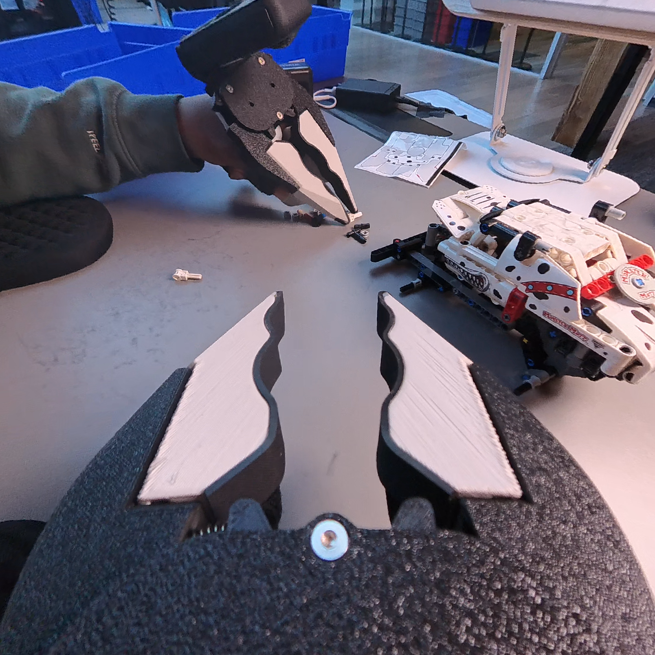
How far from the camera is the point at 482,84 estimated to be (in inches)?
119.91

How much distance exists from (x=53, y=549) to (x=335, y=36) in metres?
0.86

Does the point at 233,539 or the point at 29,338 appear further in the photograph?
the point at 29,338

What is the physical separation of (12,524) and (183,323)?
14.6cm

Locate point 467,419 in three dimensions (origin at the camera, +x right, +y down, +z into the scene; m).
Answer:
(0.033, 0.022, 0.077)

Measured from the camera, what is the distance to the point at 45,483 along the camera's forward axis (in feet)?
0.61

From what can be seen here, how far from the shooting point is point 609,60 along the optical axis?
1.77 meters

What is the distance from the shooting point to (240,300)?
279mm

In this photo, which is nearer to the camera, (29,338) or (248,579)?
(248,579)

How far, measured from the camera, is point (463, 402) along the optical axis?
0.08 meters

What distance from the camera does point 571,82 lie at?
119.69 inches

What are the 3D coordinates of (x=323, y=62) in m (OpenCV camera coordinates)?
(-0.007, -0.542, 0.678)

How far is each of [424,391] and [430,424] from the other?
11 mm

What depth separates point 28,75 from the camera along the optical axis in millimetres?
488

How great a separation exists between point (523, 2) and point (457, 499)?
440 mm

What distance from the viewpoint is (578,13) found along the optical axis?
279 millimetres

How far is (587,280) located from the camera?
17.1cm

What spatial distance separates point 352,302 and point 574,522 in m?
0.23

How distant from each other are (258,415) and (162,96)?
0.36 metres

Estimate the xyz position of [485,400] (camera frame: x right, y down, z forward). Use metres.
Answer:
(0.040, 0.019, 0.082)
